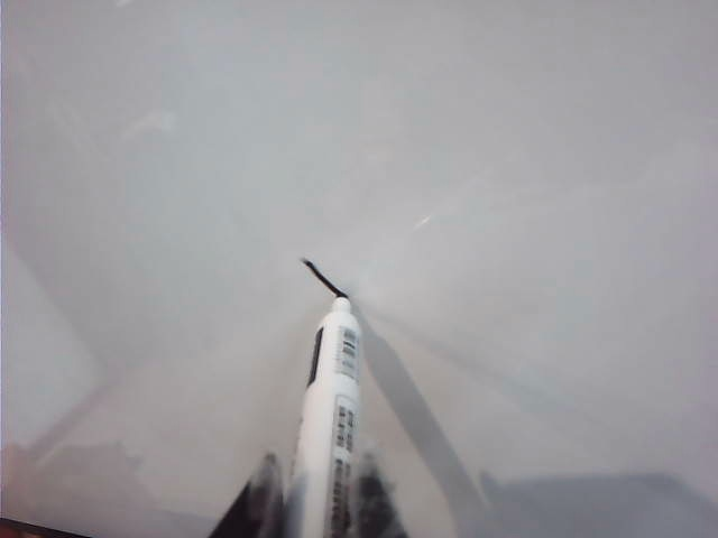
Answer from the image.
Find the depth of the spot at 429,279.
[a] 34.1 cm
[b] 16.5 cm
[b] 16.5 cm

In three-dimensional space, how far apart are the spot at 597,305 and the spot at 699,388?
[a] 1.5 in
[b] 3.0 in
[a] 1.5 in

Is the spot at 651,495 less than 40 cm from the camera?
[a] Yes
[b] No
[a] Yes

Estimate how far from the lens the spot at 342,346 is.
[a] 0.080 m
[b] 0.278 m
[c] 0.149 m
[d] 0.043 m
[c] 0.149 m

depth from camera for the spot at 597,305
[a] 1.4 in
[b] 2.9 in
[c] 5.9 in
[c] 5.9 in

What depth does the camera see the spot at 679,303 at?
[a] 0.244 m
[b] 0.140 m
[b] 0.140 m

